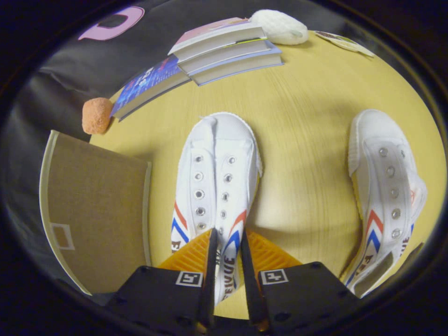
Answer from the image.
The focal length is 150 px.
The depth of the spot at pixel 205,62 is 20.4 cm.
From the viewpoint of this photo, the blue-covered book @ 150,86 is 26.8 cm away.
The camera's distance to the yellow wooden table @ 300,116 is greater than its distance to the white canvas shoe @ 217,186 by 2.8 cm.
